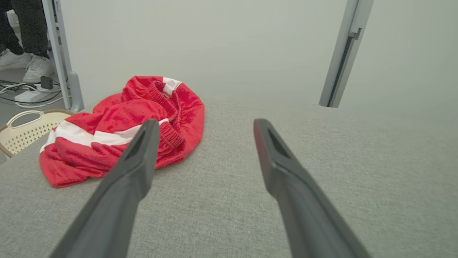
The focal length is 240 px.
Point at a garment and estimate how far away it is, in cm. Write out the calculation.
Position in the image: (119, 132)
Opposite edges: (45, 142), (204, 111)
Span in the image = √((204 - 45)² + (142 - 111)²) = 162 px
Actual span ≈ 23.0 cm
Distance from the camera = focal length · actual span / span in the image = 240 · 23.0 / 162 = 34.1 cm
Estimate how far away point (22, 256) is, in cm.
19.4
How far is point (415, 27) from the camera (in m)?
0.668
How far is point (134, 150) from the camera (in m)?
0.086
